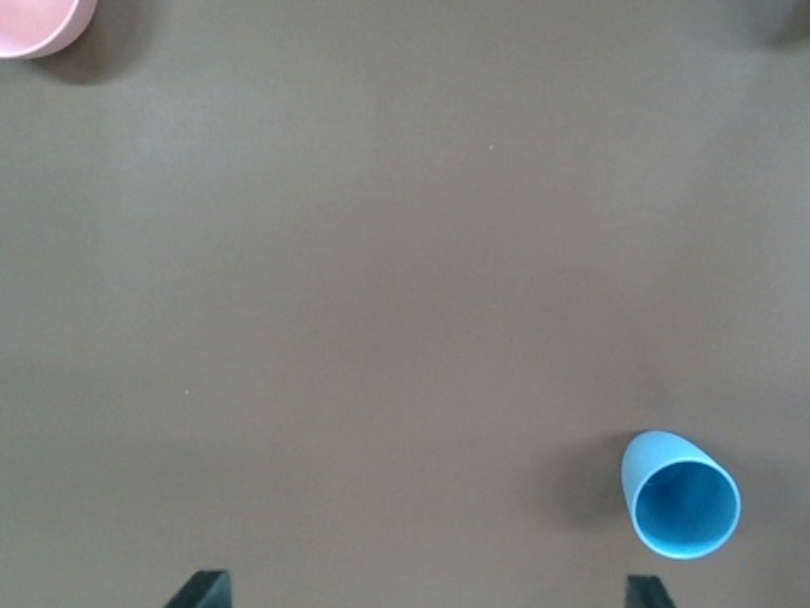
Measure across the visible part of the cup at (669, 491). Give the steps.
Real size ≈ 10.6 cm
Edge pixels: (626, 448), (722, 544)
Apparent size = √((722 − 626)² + (544 − 448)²) = 136 px
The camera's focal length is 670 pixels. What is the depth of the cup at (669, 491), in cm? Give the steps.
Distance = focal length × real size / apparent size = 670 × 10.6 / 136 = 52.2 cm
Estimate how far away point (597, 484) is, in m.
0.593
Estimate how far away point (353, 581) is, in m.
0.618
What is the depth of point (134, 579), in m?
0.625
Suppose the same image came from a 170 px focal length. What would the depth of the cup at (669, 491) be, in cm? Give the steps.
Distance = focal length × real size / apparent size = 170 × 10.6 / 136 = 13.2 cm
